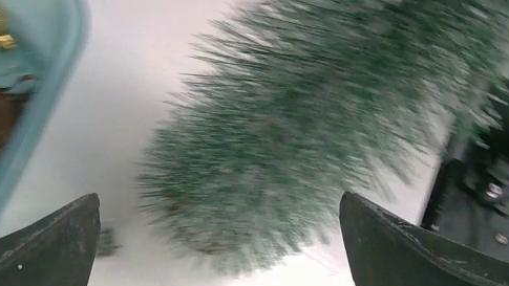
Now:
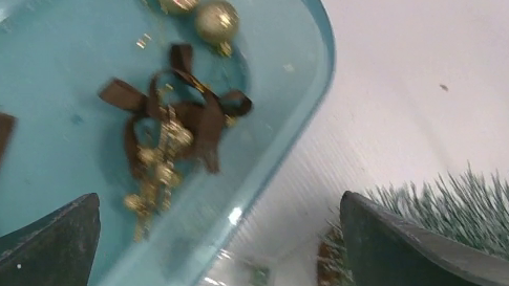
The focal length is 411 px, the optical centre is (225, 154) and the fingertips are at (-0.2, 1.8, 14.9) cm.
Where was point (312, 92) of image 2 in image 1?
[71, 38]
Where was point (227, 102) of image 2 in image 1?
[17, 89]
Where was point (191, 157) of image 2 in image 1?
out of view
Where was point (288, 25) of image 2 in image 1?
out of view
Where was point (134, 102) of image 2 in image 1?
out of view
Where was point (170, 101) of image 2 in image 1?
out of view
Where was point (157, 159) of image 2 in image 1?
out of view
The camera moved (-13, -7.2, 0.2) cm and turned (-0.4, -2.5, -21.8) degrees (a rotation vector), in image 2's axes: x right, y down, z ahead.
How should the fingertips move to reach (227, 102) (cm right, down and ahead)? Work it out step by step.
In image 1: (17, 89)
Lens distortion: small
With the camera's turn undone = (17, 89) rotated by (0.4, 2.5, 21.8) degrees = (77, 19)
Disparity in x = 77 - 227 = -150 px
Pixels from centre = 77 - 225 = -148 px
Depth = (focal length × move right - pixels from centre × move ahead) / disparity = (411 × (-13) - (-148) × 0.2) / (-150) = (-5343 - (-29.6)) / (-150) = -5313.4 / (-150) = 35.4 cm
Right of the camera = (x - centre x) × depth / focal length = (227 - 225) × 35.4 / 411 = 0.2 cm
Down from the camera = (y - centre y) × depth / focal length = (102 - 154) × 35.4 / 411 = -4.5 cm
From the fingertips = (right, down, depth) - fingertips = (0.2, -4.5, 35.4) - (-0.2, 1.8, 14.9) = (0.4, -6.3, 20.5) cm
Between the fingers? no
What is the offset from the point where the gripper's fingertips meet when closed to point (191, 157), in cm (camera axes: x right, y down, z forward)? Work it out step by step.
In image 1: out of view, so can't triangulate
Depth by eye ≈ 31.6 cm
Right of the camera = (x - centre x) × depth / focal length = (191 - 225) × 31.6 / 411 = -2.6 cm
Down from the camera = (y - centre y) × depth / focal length = (157 - 154) × 31.6 / 411 = 0.2 cm
From the fingertips = (right, down, depth) - fingertips = (-2.6, 0.2, 31.6) - (-0.2, 1.8, 14.9) = (-2.4, -1.6, 16.7) cm
Between the fingers? no
